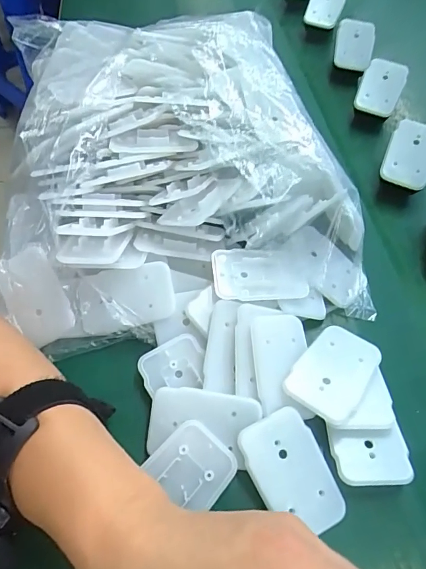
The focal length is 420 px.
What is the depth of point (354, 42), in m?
0.47
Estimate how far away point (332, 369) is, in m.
0.27
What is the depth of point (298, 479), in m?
0.24
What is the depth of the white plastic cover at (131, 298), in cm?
29.9
